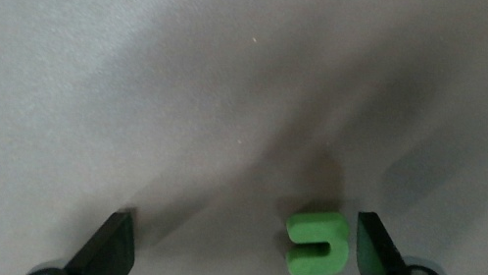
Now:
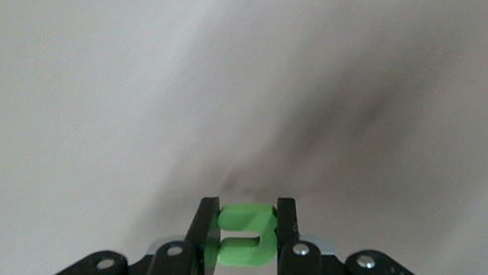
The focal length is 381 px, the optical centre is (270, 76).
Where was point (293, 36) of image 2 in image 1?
out of view
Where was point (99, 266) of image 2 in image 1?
on the gripper
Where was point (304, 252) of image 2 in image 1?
on the gripper
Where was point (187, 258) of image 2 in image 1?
on the gripper
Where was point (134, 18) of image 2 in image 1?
out of view
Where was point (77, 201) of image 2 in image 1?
out of view
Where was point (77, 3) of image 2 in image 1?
out of view
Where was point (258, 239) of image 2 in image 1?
moved
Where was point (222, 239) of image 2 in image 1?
moved
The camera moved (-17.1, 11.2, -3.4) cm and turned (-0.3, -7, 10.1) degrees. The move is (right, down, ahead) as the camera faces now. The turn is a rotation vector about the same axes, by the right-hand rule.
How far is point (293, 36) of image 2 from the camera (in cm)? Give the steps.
In image 1: out of view, so can't triangulate
Depth: about 18.7 cm
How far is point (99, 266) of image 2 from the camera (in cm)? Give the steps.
In image 1: it moves with the camera, so can't triangulate
Depth: about 10.7 cm
